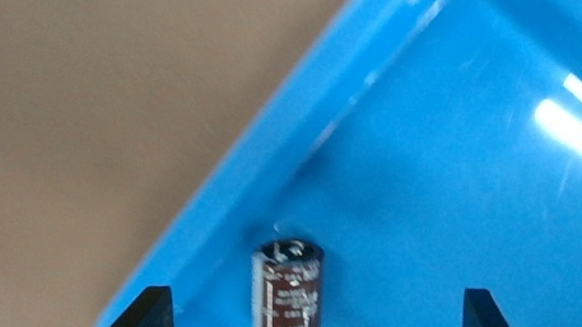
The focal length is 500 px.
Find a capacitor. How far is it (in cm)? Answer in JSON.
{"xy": [288, 304], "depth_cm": 19.9}
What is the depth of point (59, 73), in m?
0.227
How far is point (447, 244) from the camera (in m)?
0.213
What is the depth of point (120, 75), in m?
0.223
